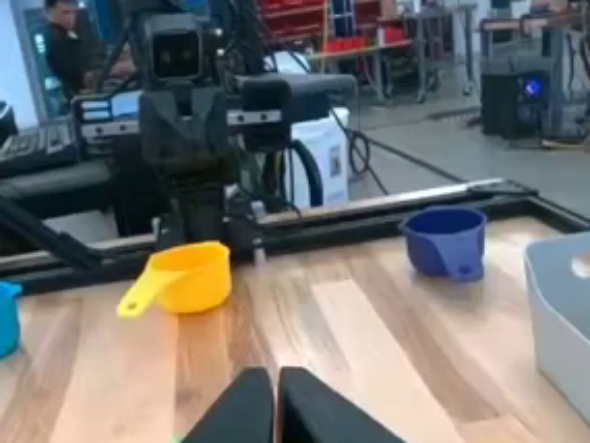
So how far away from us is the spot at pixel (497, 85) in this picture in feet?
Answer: 17.0
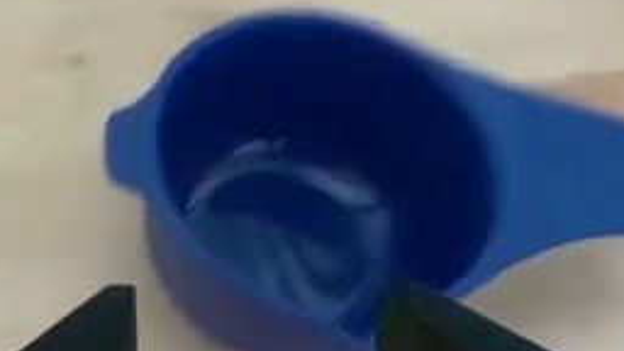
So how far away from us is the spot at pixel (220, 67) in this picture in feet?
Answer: 0.6
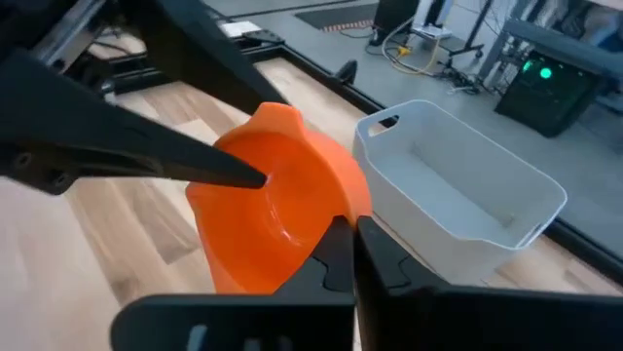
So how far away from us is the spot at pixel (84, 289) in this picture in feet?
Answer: 0.8
